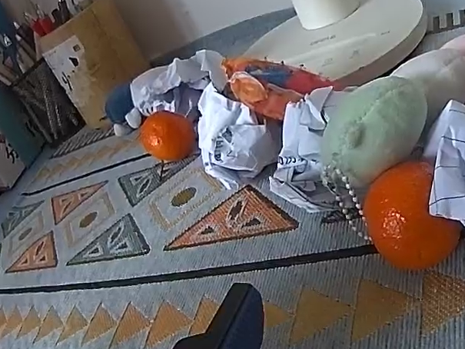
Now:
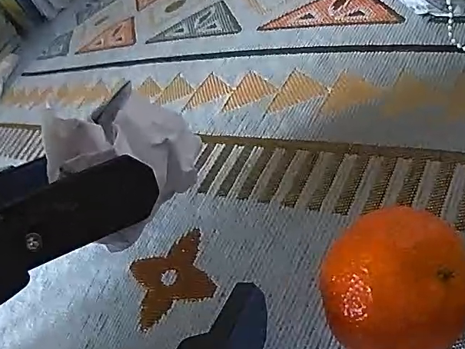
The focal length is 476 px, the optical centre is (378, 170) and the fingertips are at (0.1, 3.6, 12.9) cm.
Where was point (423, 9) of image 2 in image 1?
[314, 210]
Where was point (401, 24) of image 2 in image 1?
[295, 230]
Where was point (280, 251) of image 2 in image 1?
out of view
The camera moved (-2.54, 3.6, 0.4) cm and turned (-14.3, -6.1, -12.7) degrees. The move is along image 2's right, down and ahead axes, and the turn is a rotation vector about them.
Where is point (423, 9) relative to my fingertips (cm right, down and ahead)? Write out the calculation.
Match in image 1: (314, 210)
Lens distortion: too large to triangulate
Depth by eye ≈ 20.8 cm
Right of the camera ≈ 2.1 cm
Down from the camera ≈ -7.4 cm
Offset = (right, down, depth) - fingertips = (2.1, -7.4, 20.8) - (0.1, 3.6, 12.9) = (2.0, -11.0, 7.9) cm
Is that point where the fingertips would close? no
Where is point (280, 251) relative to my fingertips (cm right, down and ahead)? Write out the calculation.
Match in image 1: out of view, so can't triangulate
Depth by eye ≈ 15.6 cm
Right of the camera = (x - centre x) × depth / focal length = (280 - 378) × 15.6 / 476 = -3.2 cm
Down from the camera = (y - centre y) × depth / focal length = (251 - 170) × 15.6 / 476 = 2.7 cm
Offset = (right, down, depth) - fingertips = (-3.2, 2.7, 15.6) - (0.1, 3.6, 12.9) = (-3.3, -0.9, 2.7) cm
Is that point where the fingertips would close? no
